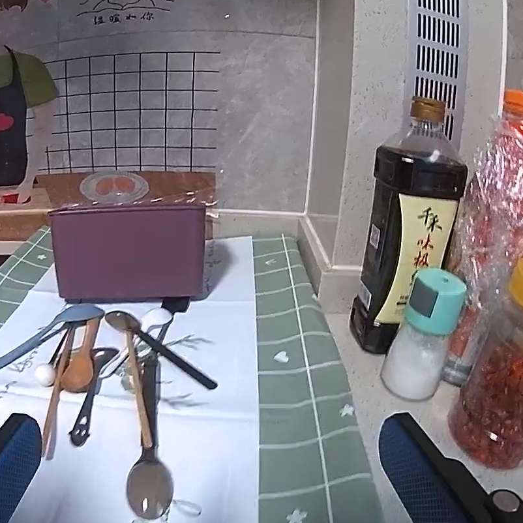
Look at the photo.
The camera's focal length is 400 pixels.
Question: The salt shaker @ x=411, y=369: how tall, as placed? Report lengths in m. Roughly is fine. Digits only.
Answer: 0.12

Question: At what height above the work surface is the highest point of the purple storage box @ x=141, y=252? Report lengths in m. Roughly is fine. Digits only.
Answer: 0.11

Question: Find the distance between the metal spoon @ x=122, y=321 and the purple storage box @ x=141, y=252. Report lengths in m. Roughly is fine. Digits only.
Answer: 0.08

